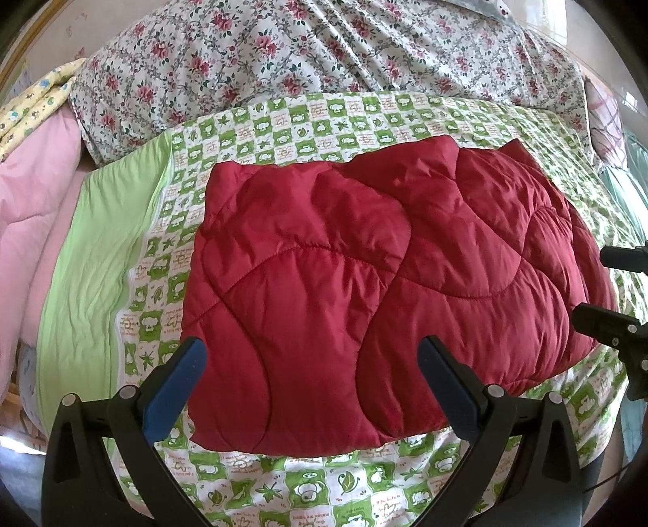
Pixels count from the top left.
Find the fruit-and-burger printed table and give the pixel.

I can't find the fruit-and-burger printed table in this picture.

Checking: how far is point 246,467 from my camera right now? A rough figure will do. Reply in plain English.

Point 246,467 sits about 8 inches away.

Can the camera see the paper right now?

no

